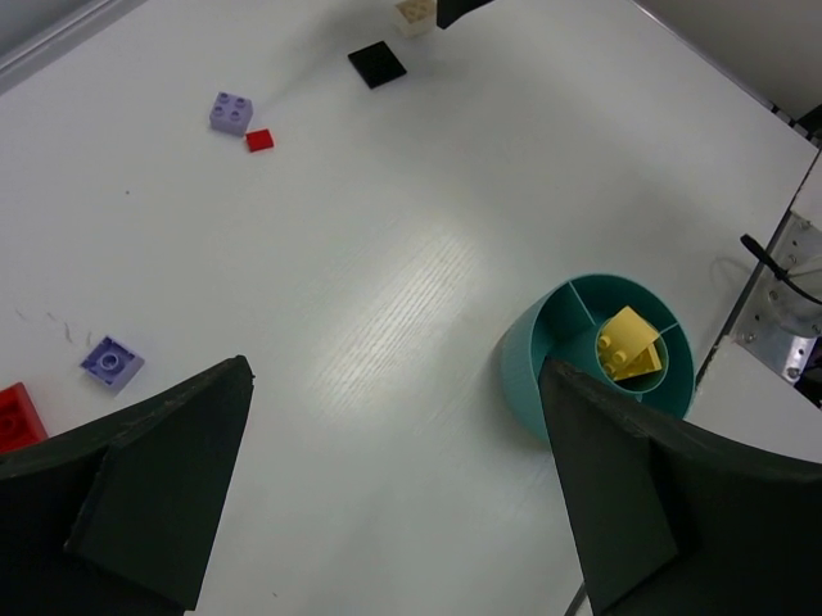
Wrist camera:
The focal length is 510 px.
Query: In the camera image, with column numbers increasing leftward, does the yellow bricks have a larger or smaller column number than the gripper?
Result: Smaller
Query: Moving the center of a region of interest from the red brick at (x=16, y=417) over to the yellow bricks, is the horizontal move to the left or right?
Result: Right
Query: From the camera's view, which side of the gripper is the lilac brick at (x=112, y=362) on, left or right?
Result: Left
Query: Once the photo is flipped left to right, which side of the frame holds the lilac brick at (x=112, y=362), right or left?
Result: Right
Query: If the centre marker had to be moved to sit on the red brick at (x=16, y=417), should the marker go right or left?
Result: Left
